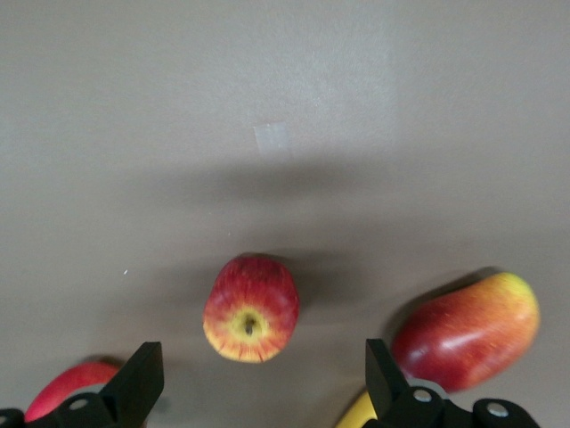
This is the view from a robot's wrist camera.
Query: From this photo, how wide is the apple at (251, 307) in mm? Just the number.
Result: 62
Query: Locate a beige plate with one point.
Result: Not in this picture
